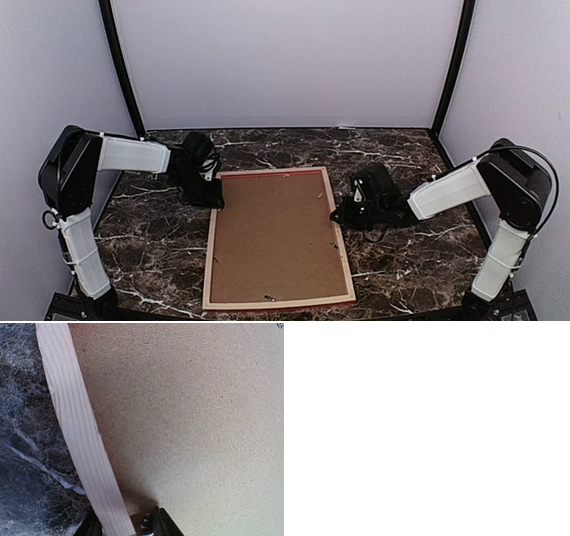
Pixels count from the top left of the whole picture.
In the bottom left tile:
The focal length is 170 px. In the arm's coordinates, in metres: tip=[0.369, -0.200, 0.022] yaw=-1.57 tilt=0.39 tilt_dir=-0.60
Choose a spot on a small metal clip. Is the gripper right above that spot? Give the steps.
Small metal clip: pixel (145, 531)
Going straight down, the gripper lands at: (127, 516)
Offset right in the picture: about 0.013 m
Offset up in the picture: about -0.018 m
Picture right, in the arm's axes = (cos(yaw), sin(yaw)) = (cos(-1.57), sin(-1.57)) = (0.001, -1.000)
Picture up, in the arm's axes = (-sin(yaw), cos(yaw)) = (1.000, 0.001)
Move = offset right * picture right + offset up * picture up = 0.013 * (0.001, -1.000) + (-0.018) * (1.000, 0.001) = (-0.018, -0.013) m
Target = tip + move = (0.369, -0.200) + (-0.018, -0.013) = (0.351, -0.213) m
Length of the move = sqrt((-0.018)^2 + (-0.013)^2) = 0.022 m
Lined up (within 0.02 m)? 0.022 >= 0.02, so no
